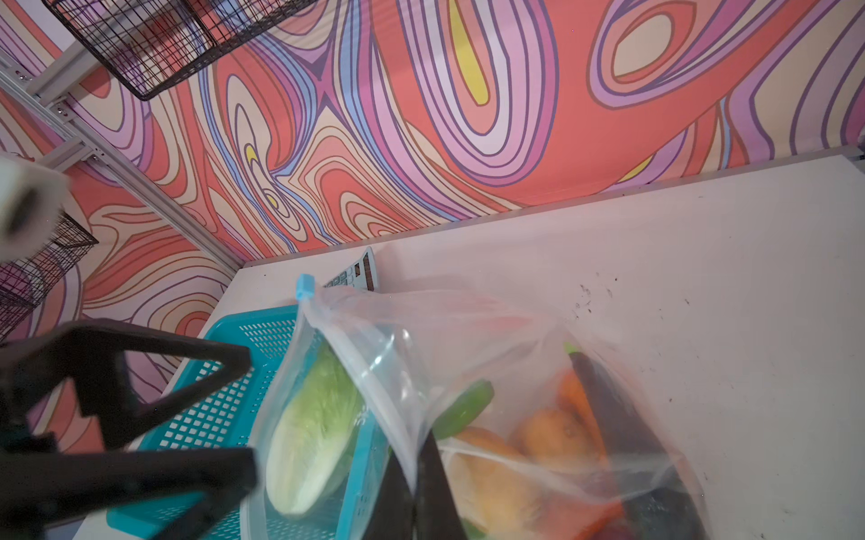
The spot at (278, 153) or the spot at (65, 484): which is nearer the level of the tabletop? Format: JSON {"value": "spot at (278, 153)"}
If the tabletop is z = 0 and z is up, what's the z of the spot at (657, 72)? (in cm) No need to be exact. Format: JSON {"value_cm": 14}
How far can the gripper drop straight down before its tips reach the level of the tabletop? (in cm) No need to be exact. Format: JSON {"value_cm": 28}
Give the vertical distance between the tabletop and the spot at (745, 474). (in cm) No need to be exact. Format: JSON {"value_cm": 0}
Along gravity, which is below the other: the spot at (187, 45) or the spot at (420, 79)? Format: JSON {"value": "spot at (420, 79)"}
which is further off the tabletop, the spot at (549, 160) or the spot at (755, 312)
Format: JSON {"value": "spot at (549, 160)"}
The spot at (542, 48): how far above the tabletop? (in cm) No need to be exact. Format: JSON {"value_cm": 21}
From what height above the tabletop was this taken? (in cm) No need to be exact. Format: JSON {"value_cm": 37}
